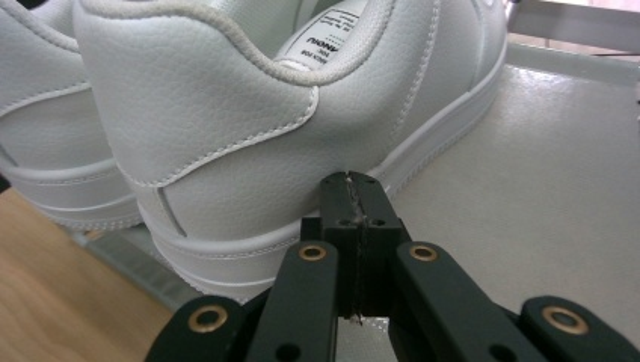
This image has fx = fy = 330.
Tell me the distance from the viewpoint to the point at [436, 269].
Options: 2.6 in | 5.5 in
2.6 in
Depth to the point at [406, 323], please.
Options: 2.8 in | 1.5 in
2.8 in
Of the point at [563, 17] and the point at [284, 113], which lies nearer to the camera?
Options: the point at [563, 17] | the point at [284, 113]
the point at [284, 113]
Quick one: depth of the point at [350, 73]?
Options: 4.6 in | 8.2 in | 14.7 in
4.6 in
Tell me the distance from the camera to the point at [248, 214].
Options: 4.8 in | 3.2 in
4.8 in
Under 7 in from the camera, the point at [394, 38]?
Options: Yes | No
Yes
Say how far the point at [350, 73] is from the point at [394, 38].
0.9 in
